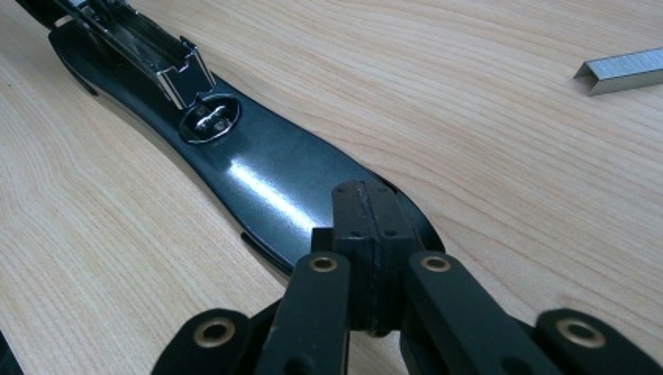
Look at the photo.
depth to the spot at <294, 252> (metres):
0.096
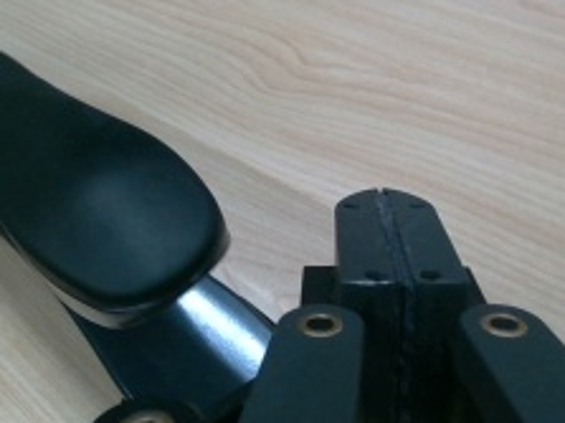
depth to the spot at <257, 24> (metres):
0.323
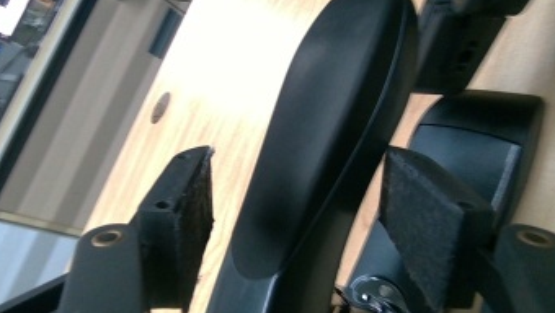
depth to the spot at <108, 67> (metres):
1.353
